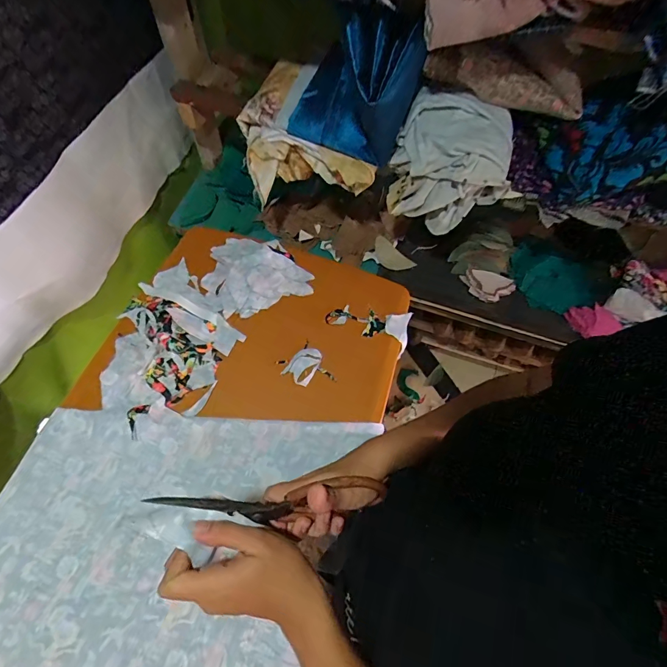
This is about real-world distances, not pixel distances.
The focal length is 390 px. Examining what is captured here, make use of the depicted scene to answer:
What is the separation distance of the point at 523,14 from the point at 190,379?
68.1 cm

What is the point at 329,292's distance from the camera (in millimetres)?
730

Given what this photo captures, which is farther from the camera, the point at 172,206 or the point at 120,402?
the point at 172,206

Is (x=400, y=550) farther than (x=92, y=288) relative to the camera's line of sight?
No

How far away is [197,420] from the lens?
1.950ft

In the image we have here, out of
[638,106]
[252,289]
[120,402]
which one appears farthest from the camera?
[252,289]

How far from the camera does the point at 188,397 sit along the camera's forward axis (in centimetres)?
62.8

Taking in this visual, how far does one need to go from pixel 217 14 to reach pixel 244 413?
92.3 centimetres

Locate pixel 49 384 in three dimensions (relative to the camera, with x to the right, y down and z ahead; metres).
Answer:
(-0.603, 0.108, 0.825)

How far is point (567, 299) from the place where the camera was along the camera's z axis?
855 millimetres

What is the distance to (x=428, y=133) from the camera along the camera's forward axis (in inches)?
24.47

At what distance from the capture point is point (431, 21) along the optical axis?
0.472 m

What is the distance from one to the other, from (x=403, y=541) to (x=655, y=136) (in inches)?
26.19

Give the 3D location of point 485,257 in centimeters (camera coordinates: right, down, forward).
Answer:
(33.9, -17.0, 87.2)

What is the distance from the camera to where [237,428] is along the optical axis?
0.592m

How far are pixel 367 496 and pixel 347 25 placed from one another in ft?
2.015

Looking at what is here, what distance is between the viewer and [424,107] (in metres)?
0.624

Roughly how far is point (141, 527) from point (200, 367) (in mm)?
244

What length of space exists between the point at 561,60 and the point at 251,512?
0.718m

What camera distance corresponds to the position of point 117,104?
0.779 m

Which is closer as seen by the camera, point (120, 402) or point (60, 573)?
point (60, 573)

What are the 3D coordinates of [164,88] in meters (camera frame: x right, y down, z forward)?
(-0.366, -0.530, 0.841)

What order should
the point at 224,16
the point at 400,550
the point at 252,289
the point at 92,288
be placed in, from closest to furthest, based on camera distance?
the point at 400,550 → the point at 252,289 → the point at 92,288 → the point at 224,16
